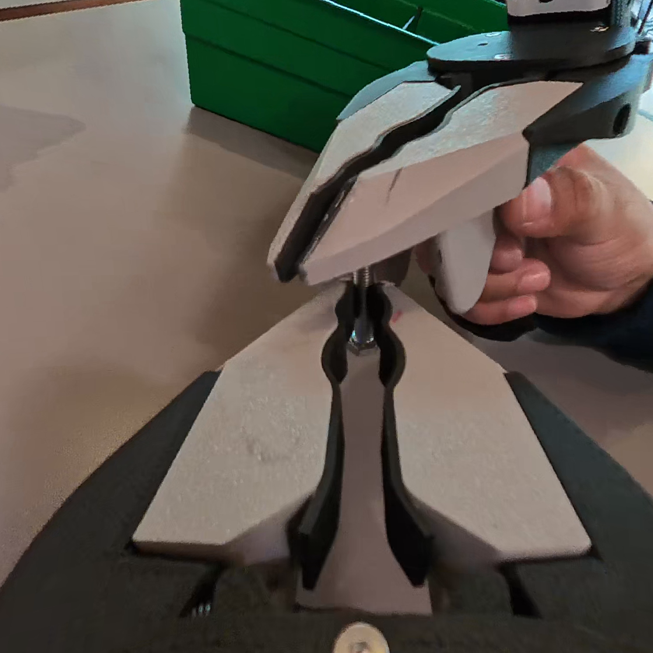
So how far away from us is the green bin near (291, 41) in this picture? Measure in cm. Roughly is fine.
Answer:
Its depth is about 31 cm.
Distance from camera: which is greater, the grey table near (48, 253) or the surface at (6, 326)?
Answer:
The grey table near (48, 253) is more distant.
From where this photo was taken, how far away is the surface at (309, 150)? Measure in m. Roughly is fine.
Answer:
Depth: 0.37 m.
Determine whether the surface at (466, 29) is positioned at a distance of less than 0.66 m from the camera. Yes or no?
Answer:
yes
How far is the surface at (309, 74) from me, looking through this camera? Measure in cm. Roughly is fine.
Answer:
Approximately 32 cm.
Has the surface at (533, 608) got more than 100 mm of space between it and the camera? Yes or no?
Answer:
no
